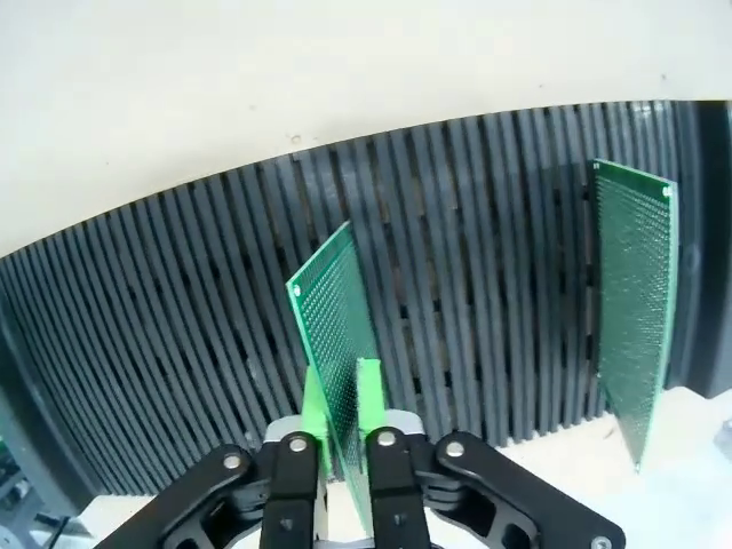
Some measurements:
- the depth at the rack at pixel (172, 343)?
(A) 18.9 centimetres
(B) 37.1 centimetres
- A
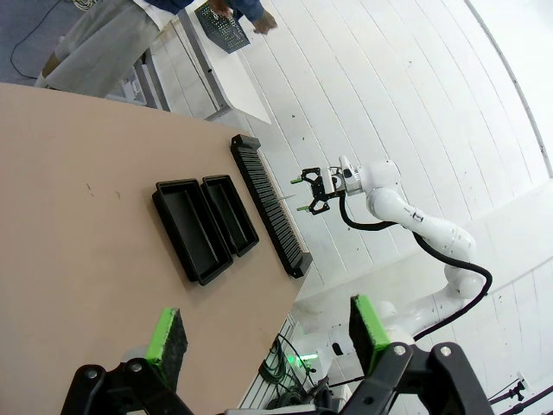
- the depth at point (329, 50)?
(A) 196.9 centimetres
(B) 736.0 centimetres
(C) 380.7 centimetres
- A
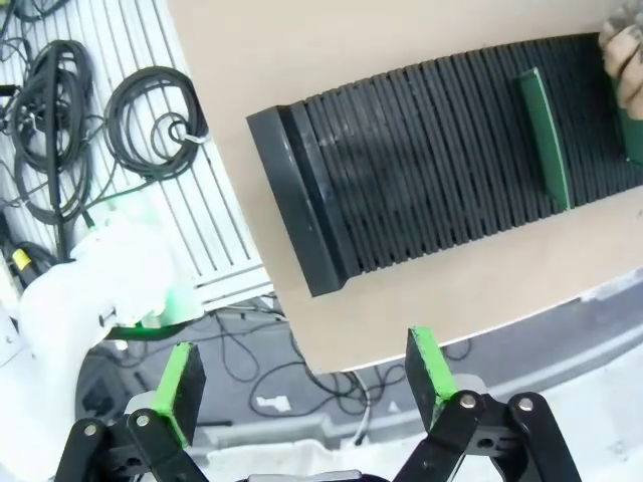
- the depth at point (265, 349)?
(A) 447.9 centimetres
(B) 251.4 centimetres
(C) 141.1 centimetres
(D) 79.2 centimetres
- C
